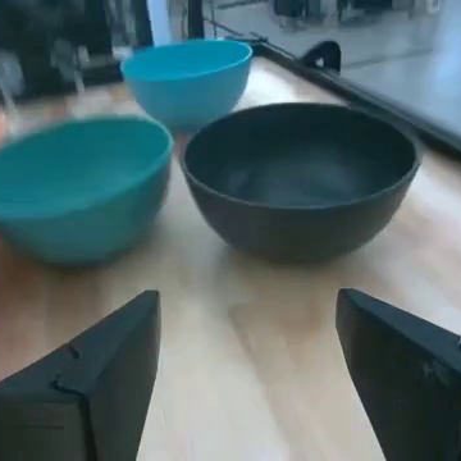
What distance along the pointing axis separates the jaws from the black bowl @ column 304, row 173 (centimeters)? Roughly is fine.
23 centimeters
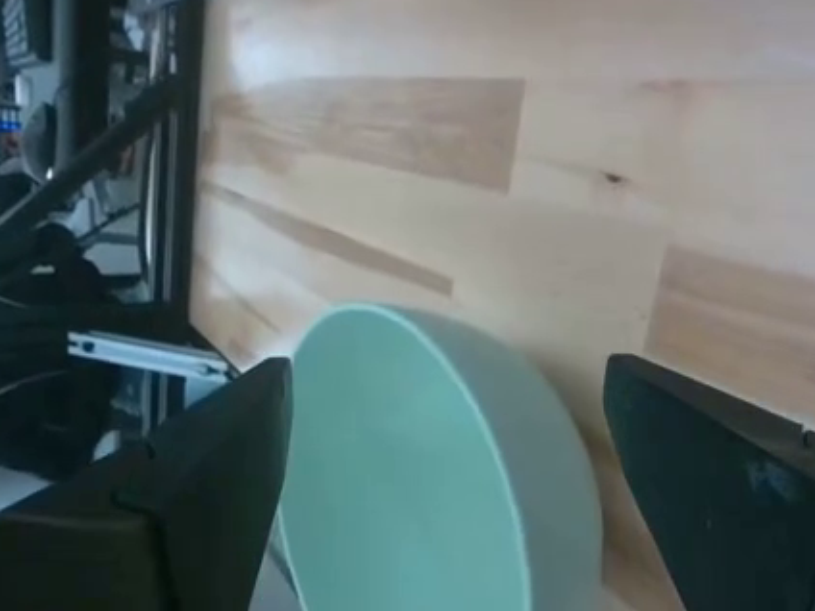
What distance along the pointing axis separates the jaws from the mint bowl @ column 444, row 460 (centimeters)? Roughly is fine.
12 centimeters
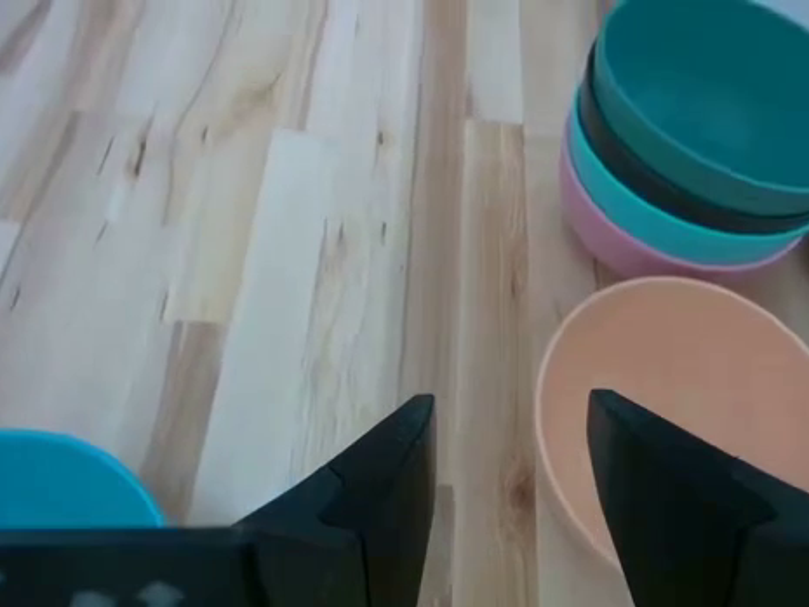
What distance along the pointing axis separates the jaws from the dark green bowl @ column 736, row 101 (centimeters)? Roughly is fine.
28 centimeters
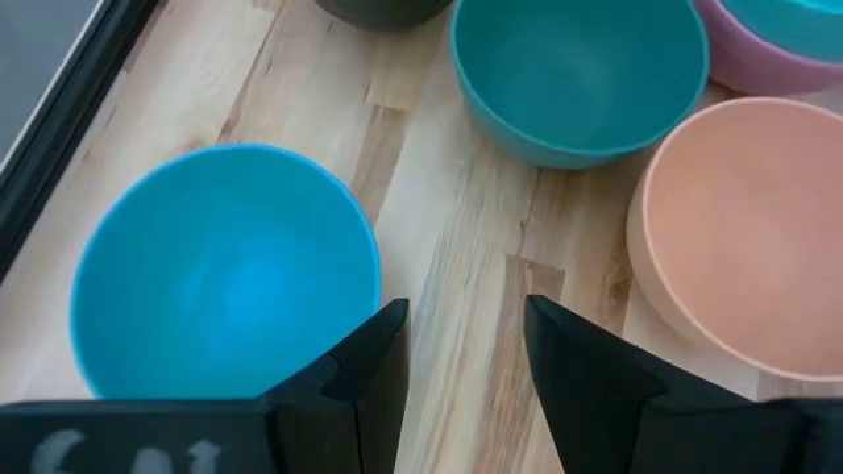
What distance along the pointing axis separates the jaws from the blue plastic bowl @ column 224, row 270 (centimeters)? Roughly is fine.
15 centimeters
